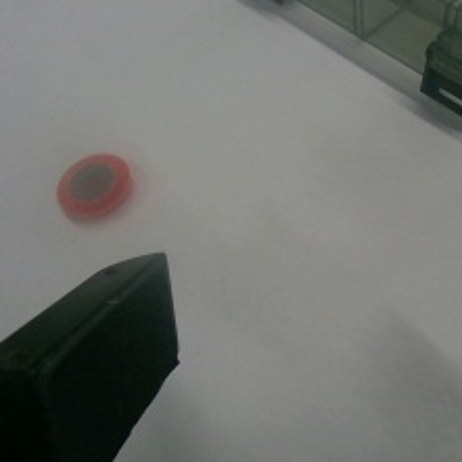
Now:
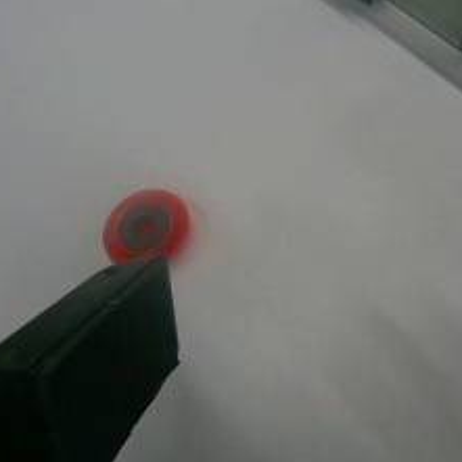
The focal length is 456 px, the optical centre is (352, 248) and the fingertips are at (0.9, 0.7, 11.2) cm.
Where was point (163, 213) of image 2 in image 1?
[109, 173]
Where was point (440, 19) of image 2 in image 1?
[337, 12]
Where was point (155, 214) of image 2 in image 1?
[102, 173]
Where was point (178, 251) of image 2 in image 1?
[121, 204]
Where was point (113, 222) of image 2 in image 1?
[67, 181]
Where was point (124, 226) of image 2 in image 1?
[75, 183]
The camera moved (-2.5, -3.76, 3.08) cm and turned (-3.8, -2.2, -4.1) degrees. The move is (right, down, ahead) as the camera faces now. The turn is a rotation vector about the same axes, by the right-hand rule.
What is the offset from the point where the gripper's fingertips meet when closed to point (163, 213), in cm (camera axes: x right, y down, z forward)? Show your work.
Same point in image 1: (109, 173)
Lens distortion: small
Corrected for the turn = (109, 173) rotated by (3.8, 2.2, 4.1) degrees = (135, 127)
Shift in y = 127 - 213 = -86 px
Pixels from centre = 127 - 248 = -121 px
Depth = (focal length · move down - pixels from centre · move ahead) / shift = (456 · (-3.76) - (-121) · 3.08) / (-86) = (-1714.56 - (-372.68)) / (-86) = -1341.88 / (-86) = 15.6 cm
Right of the camera = (x - centre x) · depth / focal length = (163 - 352) · 15.6 / 456 = -6.5 cm
Down from the camera = (y - centre y) · depth / focal length = (213 - 248) · 15.6 / 456 = -1.2 cm
From the fingertips = (right, down, depth) - fingertips = (-6.5, -1.2, 15.6) - (0.9, 0.7, 11.2) = (-7.4, -1.9, 4.4) cm
Is that point where the fingertips would close? no
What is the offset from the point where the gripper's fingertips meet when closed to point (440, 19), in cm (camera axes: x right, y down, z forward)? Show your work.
Same point in image 1: (337, 12)
Lens distortion: small
Corrected for the turn = (337, 12) rotated by (3.8, 2.2, 4.1) degrees = (373, -28)
Shift in x = 373 - 440 = -67 px
Pixels from centre = 373 - 352 = 21 px
Depth = (focal length · move right - pixels from centre · move ahead) / shift = (456 · (-2.5) - 21 · 3.08) / (-67) = (-1140 - 64.68) / (-67) = -1204.68 / (-67) = 18.0 cm
Right of the camera = (x - centre x) · depth / focal length = (440 - 352) · 18.0 / 456 = 3.5 cm
Down from the camera = (y - centre y) · depth / focal length = (19 - 248) · 18.0 / 456 = -9.0 cm
From the fingertips = (right, down, depth) - fingertips = (3.5, -9.0, 18.0) - (0.9, 0.7, 11.2) = (2.6, -9.7, 6.8) cm
Is that point where the fingertips would close? no
